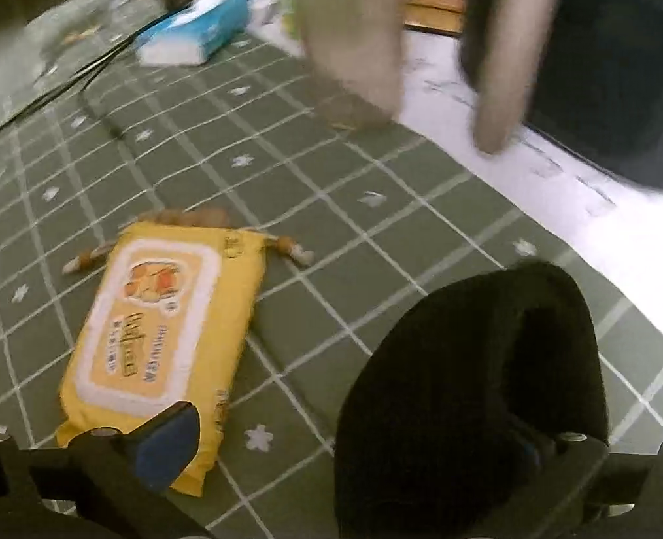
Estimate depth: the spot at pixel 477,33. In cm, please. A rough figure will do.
approximately 34 centimeters
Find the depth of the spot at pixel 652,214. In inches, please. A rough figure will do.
approximately 12 inches
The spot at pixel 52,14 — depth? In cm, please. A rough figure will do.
approximately 70 centimeters
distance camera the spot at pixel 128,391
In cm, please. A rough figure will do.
approximately 21 centimeters
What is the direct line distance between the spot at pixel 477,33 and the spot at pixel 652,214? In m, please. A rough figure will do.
approximately 0.19 meters
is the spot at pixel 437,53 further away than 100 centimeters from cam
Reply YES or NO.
NO
